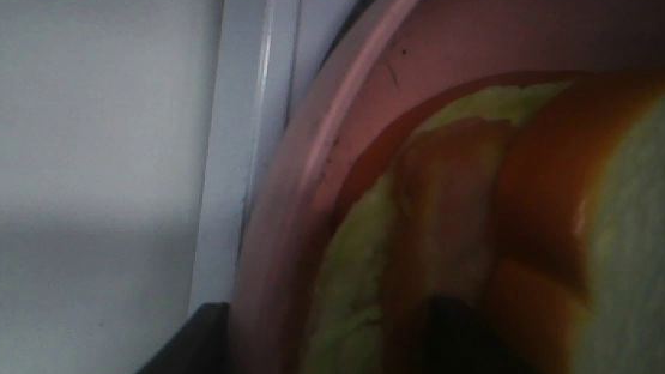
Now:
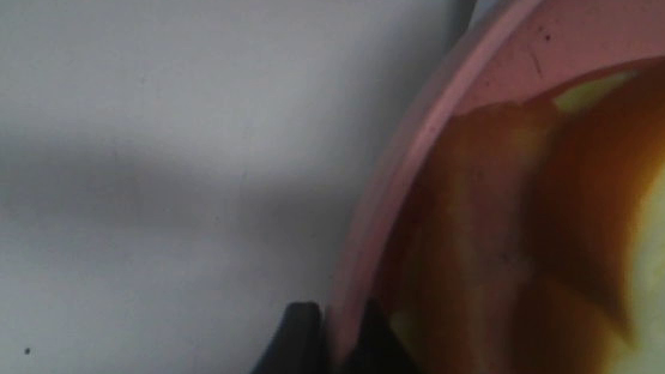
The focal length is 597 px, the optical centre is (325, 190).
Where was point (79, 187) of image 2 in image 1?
out of view
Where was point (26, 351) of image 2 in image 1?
out of view
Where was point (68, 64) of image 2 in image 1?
out of view
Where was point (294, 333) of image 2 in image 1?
on the gripper
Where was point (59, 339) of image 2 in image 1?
out of view
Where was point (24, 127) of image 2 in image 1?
out of view
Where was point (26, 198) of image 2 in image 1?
out of view
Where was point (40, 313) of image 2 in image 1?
out of view
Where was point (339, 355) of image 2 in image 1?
on the gripper
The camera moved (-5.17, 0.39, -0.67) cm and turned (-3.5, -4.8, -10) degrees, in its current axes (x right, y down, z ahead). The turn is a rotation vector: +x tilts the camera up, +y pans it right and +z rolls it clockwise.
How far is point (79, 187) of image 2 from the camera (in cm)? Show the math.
Same point in image 1: out of view, so can't triangulate
Estimated depth ~ 15.0 cm
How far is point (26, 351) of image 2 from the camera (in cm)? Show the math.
Same point in image 1: out of view, so can't triangulate
Estimated depth ~ 15.6 cm
